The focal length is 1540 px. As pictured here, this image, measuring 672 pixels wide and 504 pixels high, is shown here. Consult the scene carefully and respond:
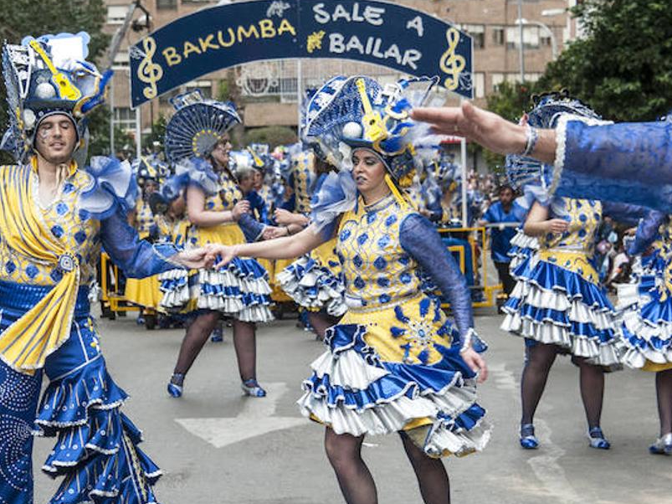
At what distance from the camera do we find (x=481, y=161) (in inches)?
3164

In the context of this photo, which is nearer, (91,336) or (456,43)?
(91,336)

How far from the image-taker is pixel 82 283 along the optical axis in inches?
275

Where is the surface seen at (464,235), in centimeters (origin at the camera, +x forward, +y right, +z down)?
(2214, 185, -23)

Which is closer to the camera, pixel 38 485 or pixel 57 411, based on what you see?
pixel 57 411

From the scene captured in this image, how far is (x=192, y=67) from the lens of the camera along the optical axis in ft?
71.1

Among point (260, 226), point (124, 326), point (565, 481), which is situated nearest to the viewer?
point (565, 481)

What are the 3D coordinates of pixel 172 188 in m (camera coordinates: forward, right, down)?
(13.82, -1.47, -0.57)

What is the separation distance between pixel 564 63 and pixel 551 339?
1979cm

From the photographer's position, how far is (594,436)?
1035 centimetres

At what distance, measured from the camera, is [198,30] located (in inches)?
848

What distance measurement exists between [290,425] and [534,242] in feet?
7.44

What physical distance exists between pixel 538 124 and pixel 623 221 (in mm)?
868

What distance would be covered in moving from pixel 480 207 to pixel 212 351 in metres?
18.1

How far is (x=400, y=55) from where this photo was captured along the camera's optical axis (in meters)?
21.2

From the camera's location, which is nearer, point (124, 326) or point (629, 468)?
point (629, 468)

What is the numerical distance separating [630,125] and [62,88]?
4093 millimetres

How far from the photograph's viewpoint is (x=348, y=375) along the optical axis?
6.67 metres

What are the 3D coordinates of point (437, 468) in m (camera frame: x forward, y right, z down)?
(6.84, 0.45, 0.96)

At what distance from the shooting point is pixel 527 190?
10790 mm

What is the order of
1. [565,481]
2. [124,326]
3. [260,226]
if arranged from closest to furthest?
[565,481] < [260,226] < [124,326]

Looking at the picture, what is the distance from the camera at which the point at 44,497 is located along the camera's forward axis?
907cm

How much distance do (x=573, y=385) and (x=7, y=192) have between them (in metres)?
8.05
